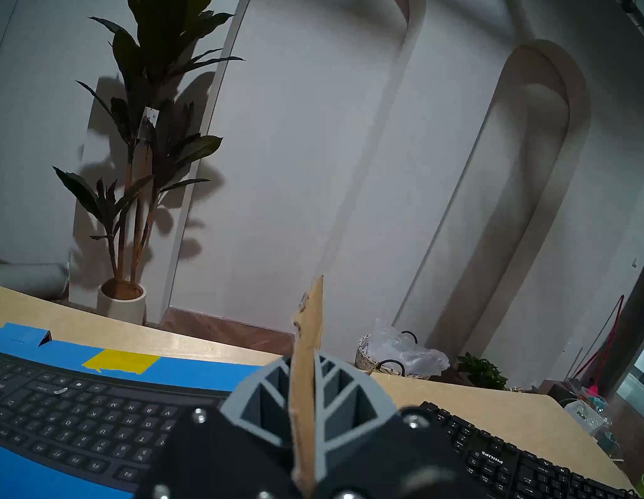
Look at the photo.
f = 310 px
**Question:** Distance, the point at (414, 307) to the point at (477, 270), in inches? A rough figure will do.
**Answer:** Best guess: 20 in.

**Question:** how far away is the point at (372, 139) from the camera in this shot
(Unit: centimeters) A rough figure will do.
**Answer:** 159 cm or so.

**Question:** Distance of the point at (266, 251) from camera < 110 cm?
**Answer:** no

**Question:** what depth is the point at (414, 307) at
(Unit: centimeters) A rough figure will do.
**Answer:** I'd estimate 206 cm.

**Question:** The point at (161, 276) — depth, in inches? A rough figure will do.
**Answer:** Roughly 59 in from the viewpoint.

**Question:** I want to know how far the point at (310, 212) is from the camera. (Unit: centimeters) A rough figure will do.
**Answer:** It's 173 cm away.

